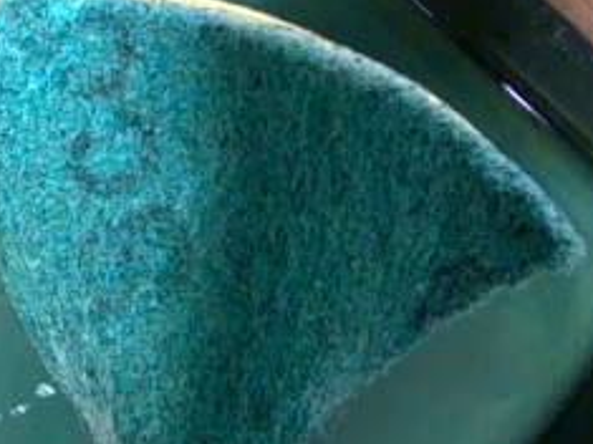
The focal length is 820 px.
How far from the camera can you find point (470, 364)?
24.1 cm

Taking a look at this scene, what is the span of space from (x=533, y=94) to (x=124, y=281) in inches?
7.58

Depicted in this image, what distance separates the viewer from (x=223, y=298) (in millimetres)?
76

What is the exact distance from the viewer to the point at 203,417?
0.073 m

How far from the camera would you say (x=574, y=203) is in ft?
0.820

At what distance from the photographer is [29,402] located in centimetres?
21.2

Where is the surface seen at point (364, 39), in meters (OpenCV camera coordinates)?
(0.019, -0.053, 0.240)

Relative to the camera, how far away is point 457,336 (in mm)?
241

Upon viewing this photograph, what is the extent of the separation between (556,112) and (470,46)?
0.100ft

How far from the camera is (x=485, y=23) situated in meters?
0.233

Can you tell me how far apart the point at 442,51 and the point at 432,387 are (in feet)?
0.317

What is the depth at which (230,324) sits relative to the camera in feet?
0.250

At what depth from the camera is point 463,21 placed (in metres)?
0.238

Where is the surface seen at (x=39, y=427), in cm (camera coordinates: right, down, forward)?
(-6.9, 5.5, 21.3)

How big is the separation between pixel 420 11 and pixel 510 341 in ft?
0.324

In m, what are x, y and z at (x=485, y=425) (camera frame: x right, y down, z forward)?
(0.052, 0.057, 0.240)
